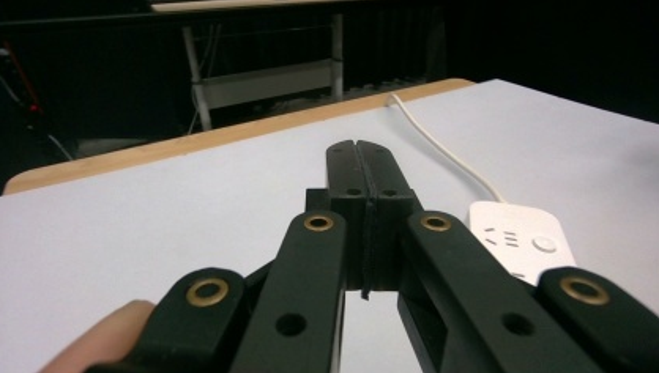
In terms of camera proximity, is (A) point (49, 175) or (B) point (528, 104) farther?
(B) point (528, 104)

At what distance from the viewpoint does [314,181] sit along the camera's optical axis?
14.85 inches

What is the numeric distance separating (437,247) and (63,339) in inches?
10.36

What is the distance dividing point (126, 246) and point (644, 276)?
0.416 metres

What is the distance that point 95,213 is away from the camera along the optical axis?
33.6 centimetres

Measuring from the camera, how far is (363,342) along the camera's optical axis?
0.711 ft

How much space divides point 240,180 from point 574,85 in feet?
3.264

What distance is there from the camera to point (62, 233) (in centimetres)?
30.9

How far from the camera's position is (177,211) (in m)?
0.335

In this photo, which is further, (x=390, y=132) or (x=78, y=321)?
(x=390, y=132)

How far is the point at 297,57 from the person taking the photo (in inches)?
90.82

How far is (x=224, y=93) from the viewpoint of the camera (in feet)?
6.012

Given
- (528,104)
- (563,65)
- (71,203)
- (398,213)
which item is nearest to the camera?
(398,213)

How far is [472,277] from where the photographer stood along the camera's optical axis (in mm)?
61

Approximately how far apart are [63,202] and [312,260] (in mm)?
394

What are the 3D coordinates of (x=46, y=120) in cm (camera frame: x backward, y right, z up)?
(-174.5, -145.0, 34.0)

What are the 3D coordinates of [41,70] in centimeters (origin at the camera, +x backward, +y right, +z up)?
(-166.3, -140.4, 57.0)
